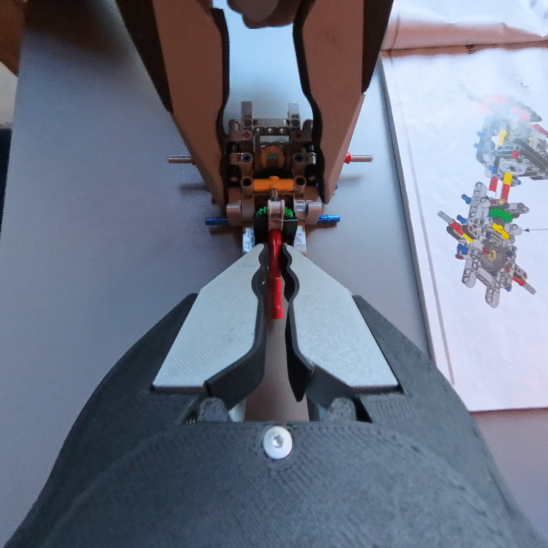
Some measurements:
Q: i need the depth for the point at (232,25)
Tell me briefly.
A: Around 0.209 m.
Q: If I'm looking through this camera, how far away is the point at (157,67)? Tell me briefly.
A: Looks like 0.106 m.
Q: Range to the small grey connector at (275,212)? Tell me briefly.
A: Looks like 0.134 m.
